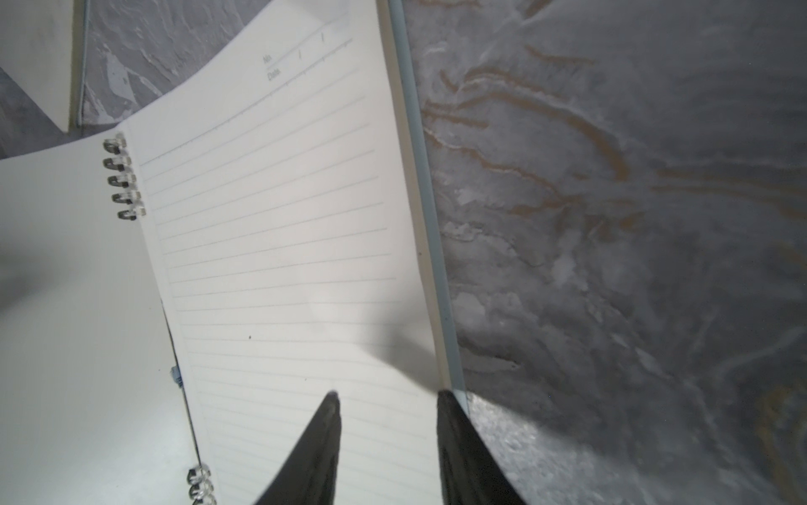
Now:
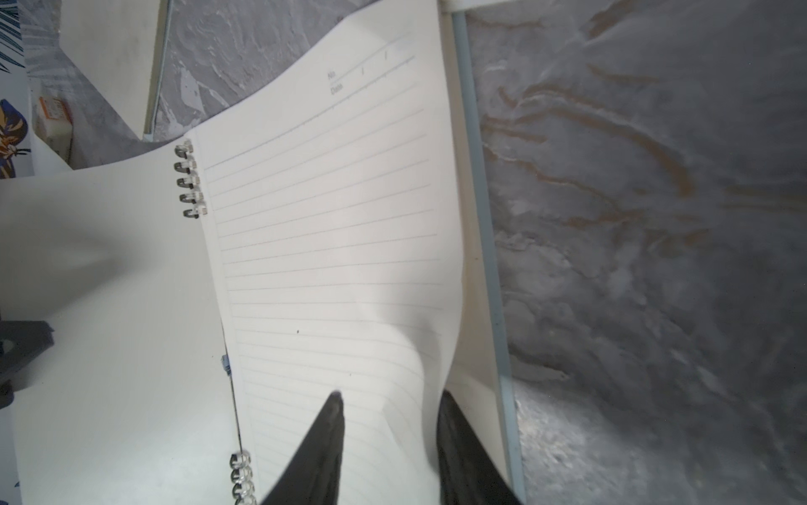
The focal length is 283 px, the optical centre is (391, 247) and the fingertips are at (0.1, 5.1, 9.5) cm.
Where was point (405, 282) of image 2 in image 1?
[357, 279]
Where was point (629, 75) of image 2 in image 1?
[566, 57]
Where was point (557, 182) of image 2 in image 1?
[501, 169]
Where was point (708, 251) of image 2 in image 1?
[643, 234]
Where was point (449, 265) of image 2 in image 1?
[402, 260]
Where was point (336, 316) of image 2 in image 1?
[287, 318]
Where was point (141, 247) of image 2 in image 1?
[72, 253]
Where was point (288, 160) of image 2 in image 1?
[228, 153]
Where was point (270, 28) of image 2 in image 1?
[201, 7]
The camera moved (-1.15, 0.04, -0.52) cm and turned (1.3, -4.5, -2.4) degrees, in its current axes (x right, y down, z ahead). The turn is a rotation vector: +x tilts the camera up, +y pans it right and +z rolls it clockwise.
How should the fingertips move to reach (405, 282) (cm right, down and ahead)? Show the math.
Same point in image 1: (357, 279)
Lens distortion: small
Without the rotation = (357, 279) rotated by (-1.3, 4.5, 2.4) degrees = (378, 284)
Disparity in x = 378 − 405 = -27 px
Pixels from centre = 378 − 391 = -13 px
Depth = (focal length × move right − pixels from centre × move ahead) ÷ disparity = (283 × (-1.15) − (-13) × (-0.52)) ÷ (-27) = (-325.45 − 6.76) ÷ (-27) = -332.21 ÷ (-27) = 12.3 cm
Right of the camera = (x − centre x) × depth ÷ focal length = (405 − 391) × 12.3 ÷ 283 = 0.6 cm
Down from the camera = (y − centre y) × depth ÷ focal length = (282 − 247) × 12.3 ÷ 283 = 1.5 cm
Offset = (right, down, depth) − fingertips = (0.6, 1.5, 12.3) − (0.1, 5.1, 9.5) = (0.5, -3.6, 2.8) cm
Between the fingers? no
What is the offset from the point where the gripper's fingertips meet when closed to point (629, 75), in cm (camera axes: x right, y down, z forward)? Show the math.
Same point in image 1: (566, 57)
Lens distortion: small
Without the rotation = (566, 57) rotated by (-1.3, 4.5, 2.4) degrees = (604, 64)
Disparity in x = 604 − 629 = -25 px
Pixels from centre = 604 − 391 = 213 px
Depth = (focal length × move right − pixels from centre × move ahead) ÷ disparity = (283 × (-1.15) − 213 × (-0.52)) ÷ (-25) = (-325.45 − (-110.76)) ÷ (-25) = -214.69 ÷ (-25) = 8.6 cm
Right of the camera ≈ 7.2 cm
Down from the camera ≈ -4.9 cm
Offset = (right, down, depth) − fingertips = (7.2, -4.9, 8.6) − (0.1, 5.1, 9.5) = (7.1, -10.0, -0.9) cm
Between the fingers? no
